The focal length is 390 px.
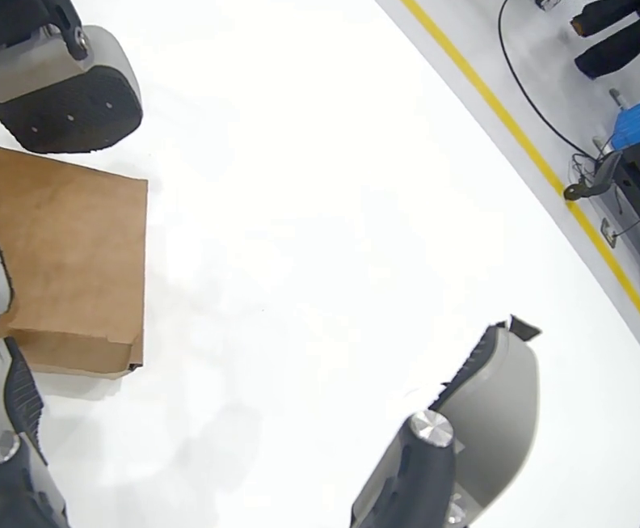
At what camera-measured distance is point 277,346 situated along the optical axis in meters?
0.26

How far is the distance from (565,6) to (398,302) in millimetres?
3377

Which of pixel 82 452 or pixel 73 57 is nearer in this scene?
pixel 73 57

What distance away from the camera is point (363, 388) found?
11.54 inches

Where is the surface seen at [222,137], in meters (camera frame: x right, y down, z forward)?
(-0.073, -0.092, 0.287)

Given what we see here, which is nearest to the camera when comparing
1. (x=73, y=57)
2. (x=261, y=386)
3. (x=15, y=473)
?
(x=15, y=473)

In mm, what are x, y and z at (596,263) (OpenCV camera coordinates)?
(1225, 2, 1989)

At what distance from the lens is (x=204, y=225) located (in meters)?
0.26

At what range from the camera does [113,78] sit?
0.445 feet

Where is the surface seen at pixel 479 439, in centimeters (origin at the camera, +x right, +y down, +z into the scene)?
(3.4, 3.8, 8.7)

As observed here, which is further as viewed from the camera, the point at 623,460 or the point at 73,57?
the point at 623,460

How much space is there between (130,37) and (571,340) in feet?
1.66

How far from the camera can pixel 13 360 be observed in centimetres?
8.6

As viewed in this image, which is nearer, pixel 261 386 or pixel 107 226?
pixel 107 226

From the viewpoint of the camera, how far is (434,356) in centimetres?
34.2

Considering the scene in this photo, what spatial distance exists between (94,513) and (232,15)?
1.217ft

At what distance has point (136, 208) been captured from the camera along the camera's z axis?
139 mm

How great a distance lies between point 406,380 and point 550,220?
288mm

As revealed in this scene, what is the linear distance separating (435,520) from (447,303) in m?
0.31

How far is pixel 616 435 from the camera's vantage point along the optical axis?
1.538 ft

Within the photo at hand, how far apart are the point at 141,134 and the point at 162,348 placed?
5.70 inches

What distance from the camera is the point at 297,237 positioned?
29.8 centimetres

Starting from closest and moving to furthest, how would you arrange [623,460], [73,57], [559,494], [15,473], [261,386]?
[15,473] < [73,57] < [261,386] < [559,494] < [623,460]
